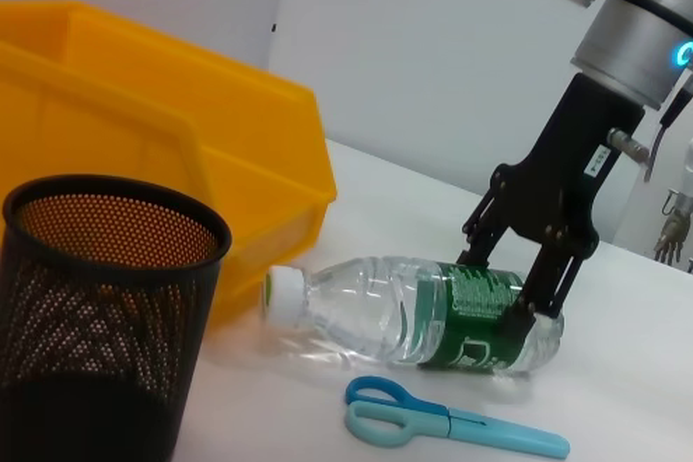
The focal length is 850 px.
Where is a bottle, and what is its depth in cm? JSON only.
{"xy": [396, 310], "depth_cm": 47.7}
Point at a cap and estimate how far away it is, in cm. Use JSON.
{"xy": [284, 300], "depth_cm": 45.8}
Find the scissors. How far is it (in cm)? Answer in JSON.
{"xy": [417, 417], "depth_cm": 44.0}
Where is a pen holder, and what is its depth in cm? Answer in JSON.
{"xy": [79, 342], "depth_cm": 30.8}
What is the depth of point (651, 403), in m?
0.55
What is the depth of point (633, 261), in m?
0.82
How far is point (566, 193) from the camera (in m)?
0.47
